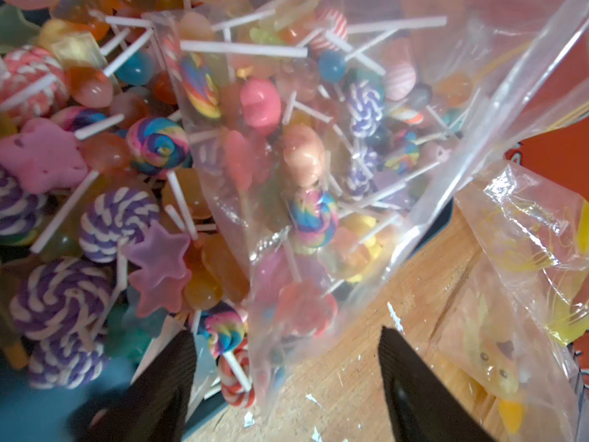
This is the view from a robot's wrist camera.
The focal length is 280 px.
so is the ziploc bag at (557, 247) left of the tool tip or what
Return a boolean.
=> false
how far forward along the gripper's pointing direction is the ziploc bag at (557, 247) relative to the finger tips
Round it.
=> About 0.16 metres.
